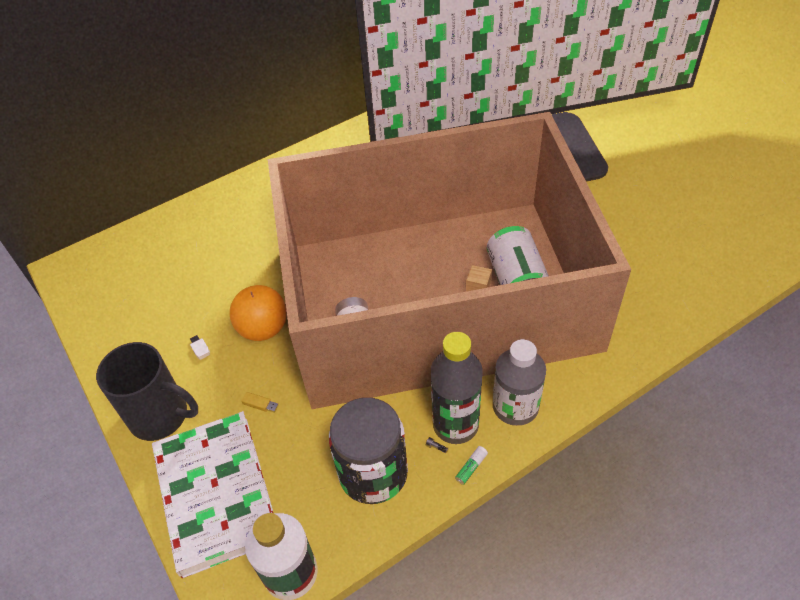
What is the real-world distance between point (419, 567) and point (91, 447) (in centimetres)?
89.5

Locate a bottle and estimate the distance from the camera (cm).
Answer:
(518, 384), 86.3 cm

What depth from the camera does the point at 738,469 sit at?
1774 mm

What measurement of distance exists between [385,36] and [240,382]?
50.6 centimetres

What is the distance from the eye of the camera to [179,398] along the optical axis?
3.094 feet

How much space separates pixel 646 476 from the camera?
69.90 inches

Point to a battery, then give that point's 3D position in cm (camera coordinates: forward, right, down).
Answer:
(471, 465), at (88.7, 8.6, 19.8)

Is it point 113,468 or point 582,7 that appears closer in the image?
point 582,7

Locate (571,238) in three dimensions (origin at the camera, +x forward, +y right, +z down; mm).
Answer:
(1014, 235, -84)

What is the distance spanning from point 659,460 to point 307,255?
112.1 centimetres

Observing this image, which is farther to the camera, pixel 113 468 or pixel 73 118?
pixel 113 468

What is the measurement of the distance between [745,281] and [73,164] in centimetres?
98.3

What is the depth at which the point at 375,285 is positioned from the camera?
1081 mm

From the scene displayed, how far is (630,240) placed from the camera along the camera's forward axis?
3.654ft

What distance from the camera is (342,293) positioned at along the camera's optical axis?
107.5 cm

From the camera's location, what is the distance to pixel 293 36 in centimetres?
114.9

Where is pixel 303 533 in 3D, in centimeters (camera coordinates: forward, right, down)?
(76.5, -10.0, 24.1)

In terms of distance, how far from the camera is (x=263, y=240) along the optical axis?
115.3cm

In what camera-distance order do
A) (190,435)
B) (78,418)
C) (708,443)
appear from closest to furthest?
(190,435) < (708,443) < (78,418)
